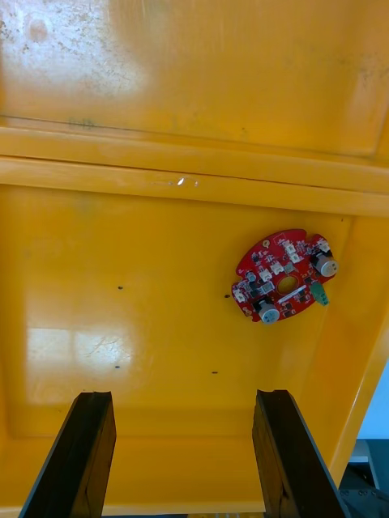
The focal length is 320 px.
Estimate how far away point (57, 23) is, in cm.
20.7
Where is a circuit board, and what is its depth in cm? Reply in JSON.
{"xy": [285, 273], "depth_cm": 27.2}
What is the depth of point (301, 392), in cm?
33.6
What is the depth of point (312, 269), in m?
0.273
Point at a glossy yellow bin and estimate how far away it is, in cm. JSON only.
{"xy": [131, 176], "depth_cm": 18.2}
